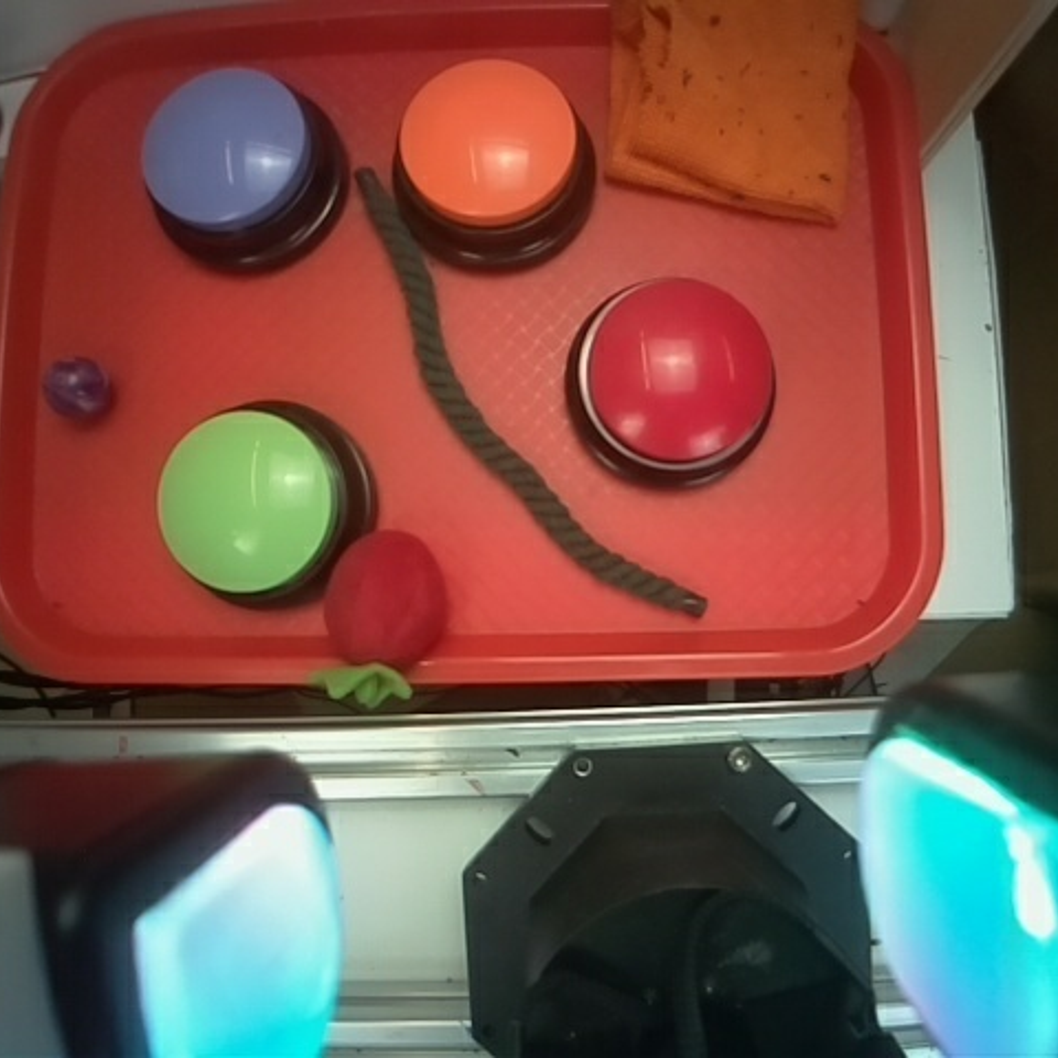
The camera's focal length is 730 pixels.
**For someone standing in front of the camera and facing it, is the purple button at 241,155 to their right or left?
A: right
B: left**
A

**Which half of a mirrored copy of this photo contains the purple button at 241,155, left or right?
A: left
B: right**
B

